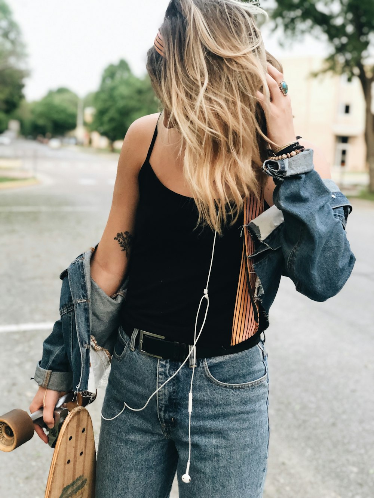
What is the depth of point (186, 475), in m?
1.28
